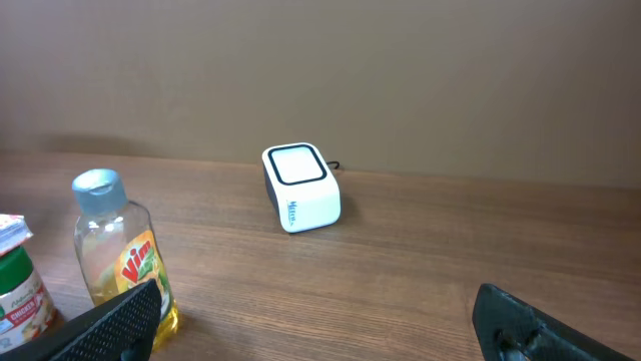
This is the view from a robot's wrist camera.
The side of the gripper that the white box-shaped scanner at (301, 185) is on is the left.
Straight-line range from the fingertips to the bottle at (116, 247): 21.4 cm.
In the pointing direction, the distance still to close between the jaws and the white box-shaped scanner at (301, 185) is 33.0 cm.
